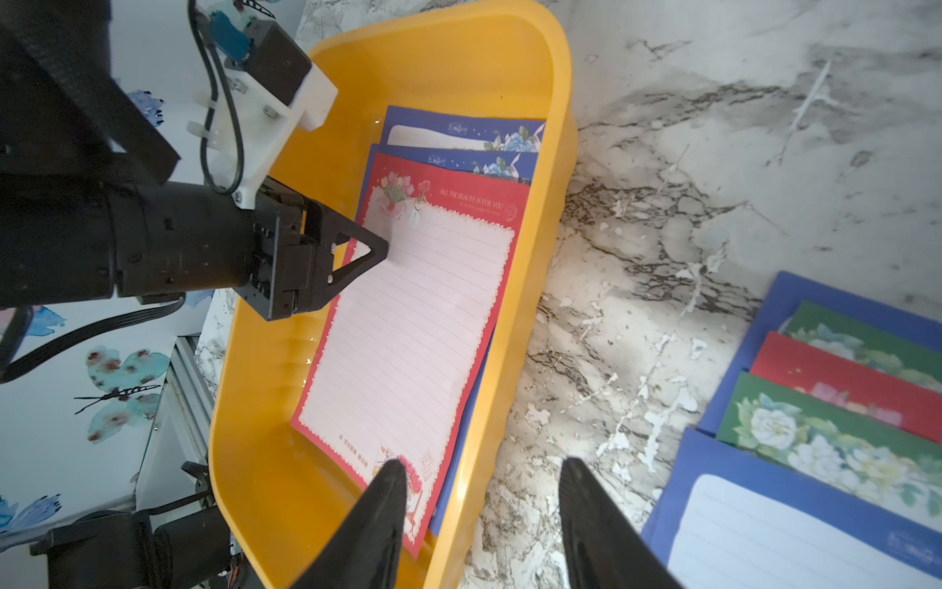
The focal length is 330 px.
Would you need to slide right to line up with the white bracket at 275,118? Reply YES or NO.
NO
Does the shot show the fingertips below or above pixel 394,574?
above
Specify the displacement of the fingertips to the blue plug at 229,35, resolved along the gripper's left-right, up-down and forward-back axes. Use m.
0.115 to the left, then 0.119 up, then 0.122 forward
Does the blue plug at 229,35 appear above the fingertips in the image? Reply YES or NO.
YES
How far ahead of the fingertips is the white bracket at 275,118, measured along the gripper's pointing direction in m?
0.126
